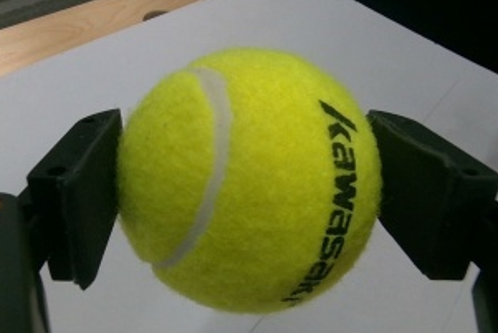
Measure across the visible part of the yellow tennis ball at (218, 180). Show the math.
Actual span ≈ 6.7 cm
Endpoints: (118, 180), (381, 180)
Apparent span = 381 - 118 = 263 px
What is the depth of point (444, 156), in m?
0.081
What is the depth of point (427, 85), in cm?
41.6
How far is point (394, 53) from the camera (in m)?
0.448
